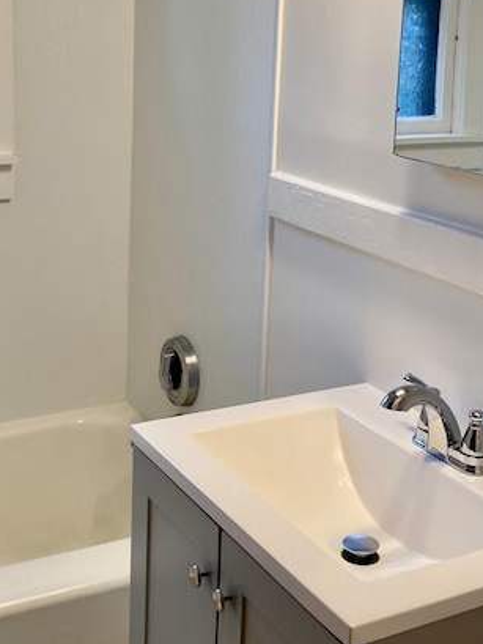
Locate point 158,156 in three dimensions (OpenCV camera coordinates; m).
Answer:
(-0.22, -0.43, 2.65)

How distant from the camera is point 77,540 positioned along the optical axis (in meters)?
2.80

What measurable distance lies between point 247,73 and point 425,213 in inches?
26.3

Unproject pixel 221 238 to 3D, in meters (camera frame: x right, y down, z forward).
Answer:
(-0.05, -0.19, 2.36)

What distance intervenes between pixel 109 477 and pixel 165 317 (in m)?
0.48

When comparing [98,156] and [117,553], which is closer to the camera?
[117,553]

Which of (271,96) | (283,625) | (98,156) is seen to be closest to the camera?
(283,625)

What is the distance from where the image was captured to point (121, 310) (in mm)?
2910

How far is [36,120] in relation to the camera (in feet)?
8.64

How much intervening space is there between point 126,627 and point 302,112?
3.64 feet

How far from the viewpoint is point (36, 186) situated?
2686 mm

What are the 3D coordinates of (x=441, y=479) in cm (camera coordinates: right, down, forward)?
(30, 23, 157)

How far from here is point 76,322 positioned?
285 centimetres

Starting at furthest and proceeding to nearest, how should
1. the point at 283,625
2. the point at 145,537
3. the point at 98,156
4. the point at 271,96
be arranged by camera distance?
the point at 98,156 > the point at 271,96 > the point at 145,537 > the point at 283,625

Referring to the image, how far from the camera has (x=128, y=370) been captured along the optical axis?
2.96 m

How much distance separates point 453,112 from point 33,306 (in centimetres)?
152

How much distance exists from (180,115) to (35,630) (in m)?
1.20

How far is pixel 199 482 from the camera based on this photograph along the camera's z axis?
151cm

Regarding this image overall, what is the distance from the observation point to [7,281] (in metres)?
2.72

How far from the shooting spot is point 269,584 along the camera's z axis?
1.36 metres

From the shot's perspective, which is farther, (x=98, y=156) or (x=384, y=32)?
(x=98, y=156)

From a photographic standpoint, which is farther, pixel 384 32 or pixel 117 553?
pixel 117 553

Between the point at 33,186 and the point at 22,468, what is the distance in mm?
740
